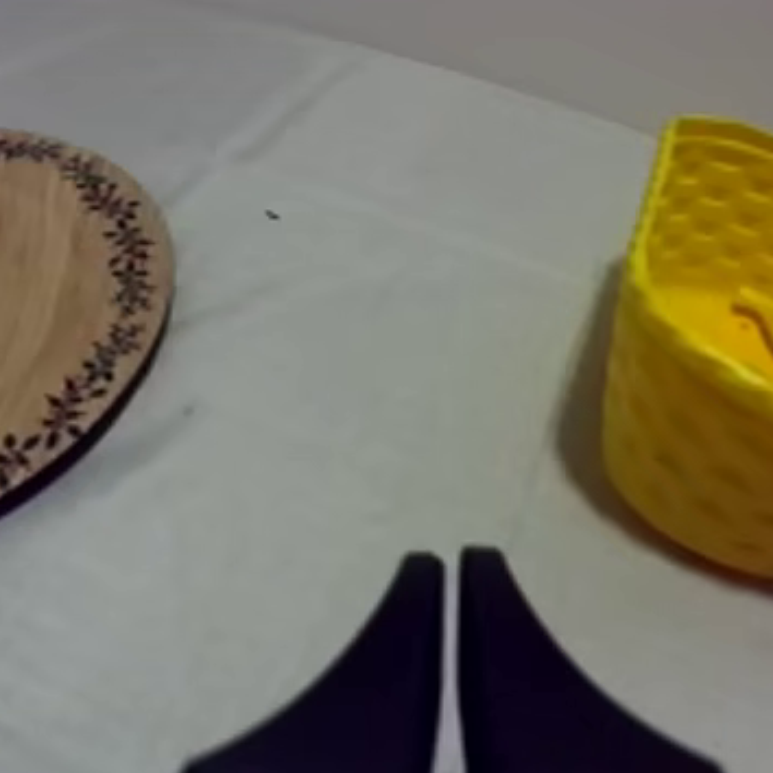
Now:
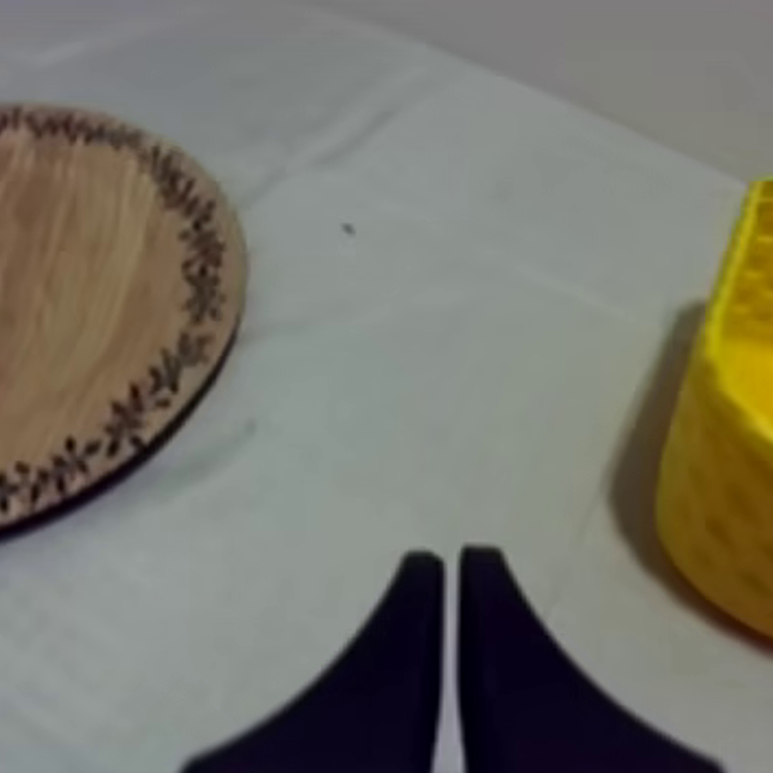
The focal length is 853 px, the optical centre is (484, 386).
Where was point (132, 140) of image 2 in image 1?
[52, 152]
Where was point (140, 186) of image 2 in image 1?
[64, 194]
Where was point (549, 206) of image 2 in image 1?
[471, 178]
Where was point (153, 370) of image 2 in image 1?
[87, 362]
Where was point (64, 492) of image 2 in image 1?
[6, 486]
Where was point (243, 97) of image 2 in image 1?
[160, 103]
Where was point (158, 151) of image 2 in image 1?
[79, 160]
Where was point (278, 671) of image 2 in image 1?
[234, 645]
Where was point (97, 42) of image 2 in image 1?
[14, 65]
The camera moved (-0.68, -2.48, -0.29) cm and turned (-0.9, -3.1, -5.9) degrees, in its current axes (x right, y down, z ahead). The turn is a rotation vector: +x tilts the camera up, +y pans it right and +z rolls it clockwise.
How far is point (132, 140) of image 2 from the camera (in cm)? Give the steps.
In image 1: (52, 152)
Lens distortion: too large to triangulate
Depth ≈ 44.2 cm
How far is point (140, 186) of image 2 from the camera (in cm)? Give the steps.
In image 1: (64, 194)
Lens distortion: too large to triangulate
Depth ≈ 42.0 cm
